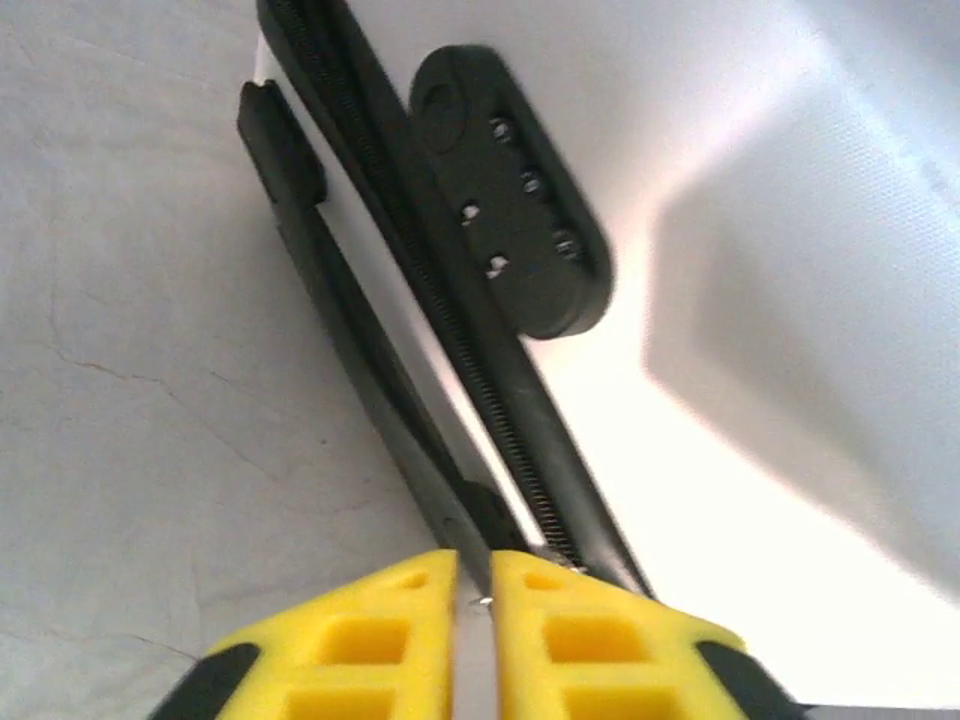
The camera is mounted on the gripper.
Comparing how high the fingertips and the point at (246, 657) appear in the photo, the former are higher.
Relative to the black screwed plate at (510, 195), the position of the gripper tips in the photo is lower.
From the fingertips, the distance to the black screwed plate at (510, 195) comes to 3.5 inches.
